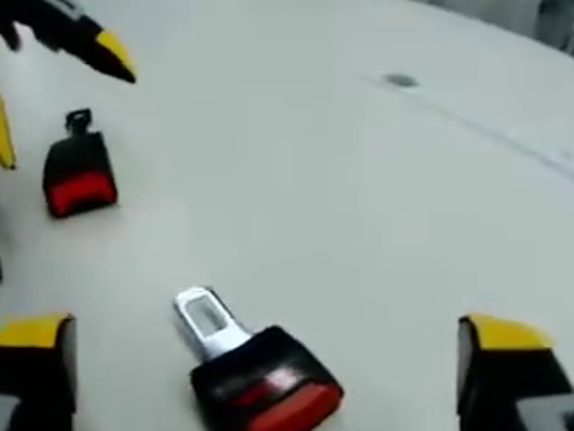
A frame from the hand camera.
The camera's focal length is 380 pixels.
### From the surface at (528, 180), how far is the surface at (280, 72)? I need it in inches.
12.0 in

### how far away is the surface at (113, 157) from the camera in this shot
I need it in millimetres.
285 mm

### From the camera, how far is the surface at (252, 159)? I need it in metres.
0.294 m

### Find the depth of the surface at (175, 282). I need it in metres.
0.204 m

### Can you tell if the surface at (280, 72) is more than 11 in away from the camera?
Yep

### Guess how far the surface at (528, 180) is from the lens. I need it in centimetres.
29.4 cm

